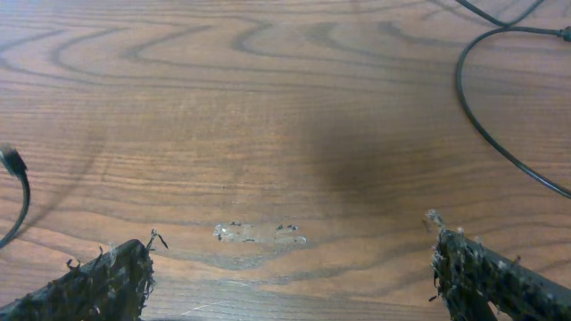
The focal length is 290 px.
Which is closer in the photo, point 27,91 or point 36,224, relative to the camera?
point 36,224

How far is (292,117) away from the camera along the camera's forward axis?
295mm

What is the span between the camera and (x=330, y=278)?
23.5cm

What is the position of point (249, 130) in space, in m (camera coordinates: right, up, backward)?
(-0.034, 0.029, -0.295)

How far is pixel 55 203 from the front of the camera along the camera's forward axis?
0.287 meters

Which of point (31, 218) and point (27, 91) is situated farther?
point (27, 91)

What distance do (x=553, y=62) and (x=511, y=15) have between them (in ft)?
0.228

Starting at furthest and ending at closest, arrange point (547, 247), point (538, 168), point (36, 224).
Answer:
point (36, 224), point (538, 168), point (547, 247)

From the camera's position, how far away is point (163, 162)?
291 millimetres

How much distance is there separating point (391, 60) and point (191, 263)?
0.930 feet

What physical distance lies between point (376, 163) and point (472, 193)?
0.083 metres

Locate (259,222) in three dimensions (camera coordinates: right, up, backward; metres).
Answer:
(-0.021, -0.056, -0.258)

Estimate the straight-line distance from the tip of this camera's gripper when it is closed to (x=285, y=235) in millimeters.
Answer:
160

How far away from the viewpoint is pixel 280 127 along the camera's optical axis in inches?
11.50

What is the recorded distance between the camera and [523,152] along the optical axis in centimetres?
25.7

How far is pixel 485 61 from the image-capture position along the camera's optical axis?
296 millimetres

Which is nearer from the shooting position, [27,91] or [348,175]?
[348,175]

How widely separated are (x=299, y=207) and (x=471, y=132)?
6.93 inches

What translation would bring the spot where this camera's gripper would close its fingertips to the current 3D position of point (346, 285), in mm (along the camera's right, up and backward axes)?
(51, -67, -137)

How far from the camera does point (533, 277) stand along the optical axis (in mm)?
63

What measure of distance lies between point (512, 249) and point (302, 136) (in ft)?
0.649

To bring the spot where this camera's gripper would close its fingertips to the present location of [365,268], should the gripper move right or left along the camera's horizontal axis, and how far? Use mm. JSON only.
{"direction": "right", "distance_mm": 67}

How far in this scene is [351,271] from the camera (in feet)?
0.770

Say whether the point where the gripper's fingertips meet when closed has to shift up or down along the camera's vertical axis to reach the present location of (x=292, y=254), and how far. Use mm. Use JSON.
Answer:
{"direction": "down", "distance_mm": 46}

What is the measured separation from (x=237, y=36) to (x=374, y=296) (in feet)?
1.008

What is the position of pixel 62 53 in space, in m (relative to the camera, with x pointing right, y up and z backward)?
(-0.279, 0.135, -0.364)

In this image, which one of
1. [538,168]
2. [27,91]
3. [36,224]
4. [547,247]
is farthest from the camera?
[27,91]
